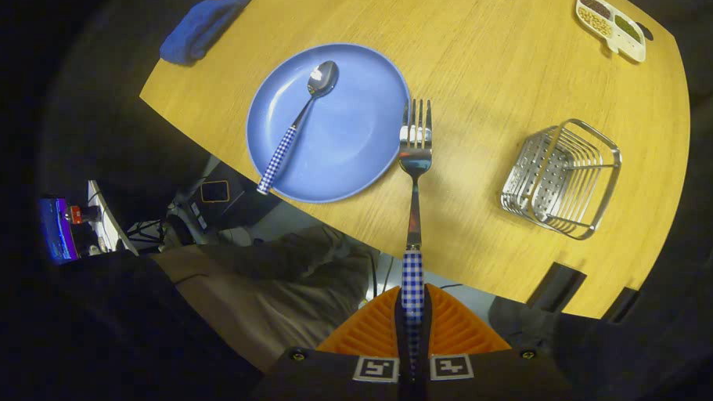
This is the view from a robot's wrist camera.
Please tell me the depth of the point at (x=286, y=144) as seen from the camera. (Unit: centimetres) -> approx. 28.1 cm
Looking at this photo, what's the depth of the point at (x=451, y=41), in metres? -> approx. 0.252 m
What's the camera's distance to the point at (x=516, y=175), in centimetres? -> approx. 23.9 cm
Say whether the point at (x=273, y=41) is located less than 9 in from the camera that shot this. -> no
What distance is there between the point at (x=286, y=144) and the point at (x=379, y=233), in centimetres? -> approx. 15.7 cm
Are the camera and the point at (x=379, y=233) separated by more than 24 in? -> no
